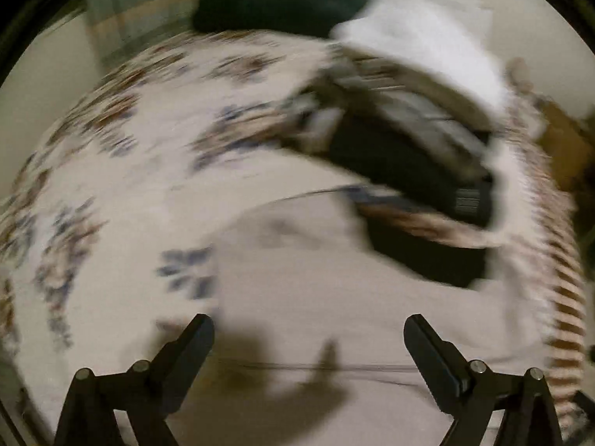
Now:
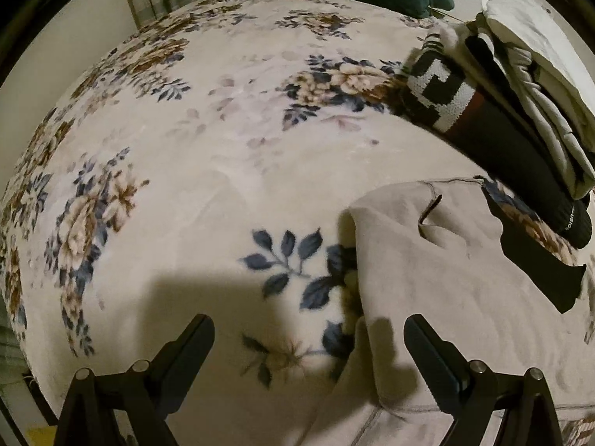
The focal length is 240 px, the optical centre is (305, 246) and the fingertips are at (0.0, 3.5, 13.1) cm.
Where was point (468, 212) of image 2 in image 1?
[310, 219]
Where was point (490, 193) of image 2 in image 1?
[353, 198]
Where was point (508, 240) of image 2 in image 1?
[377, 235]
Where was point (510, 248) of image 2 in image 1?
[380, 242]
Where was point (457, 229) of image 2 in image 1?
[297, 234]
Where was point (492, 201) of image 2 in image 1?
[355, 204]
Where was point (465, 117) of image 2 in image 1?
[329, 138]
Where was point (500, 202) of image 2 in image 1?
[364, 203]
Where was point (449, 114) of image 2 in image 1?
[314, 139]
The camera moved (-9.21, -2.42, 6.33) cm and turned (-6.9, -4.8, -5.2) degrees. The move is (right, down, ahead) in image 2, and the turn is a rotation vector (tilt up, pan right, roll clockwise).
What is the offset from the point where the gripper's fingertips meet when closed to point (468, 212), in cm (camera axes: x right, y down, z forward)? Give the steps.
In image 1: (310, 219)
Lens distortion: too large to triangulate
Depth by eye ≈ 16.3 cm
Right of the camera ≈ 13.5 cm
Down from the camera ≈ -2.8 cm
From the fingertips = (right, down, depth) − fingertips = (13.5, -2.8, 16.3) − (0.0, 3.5, 13.1) = (13.5, -6.3, 3.2) cm
Is that point where the fingertips would close? no
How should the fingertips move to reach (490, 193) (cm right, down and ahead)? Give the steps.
In image 1: (353, 198)
Lens distortion: too large to triangulate
Depth by eye ≈ 17.7 cm
Right of the camera ≈ 17.9 cm
Down from the camera ≈ -5.1 cm
From the fingertips = (right, down, depth) − fingertips = (17.9, -5.1, 17.7) − (0.0, 3.5, 13.1) = (17.9, -8.6, 4.6) cm
Is that point where the fingertips would close? no
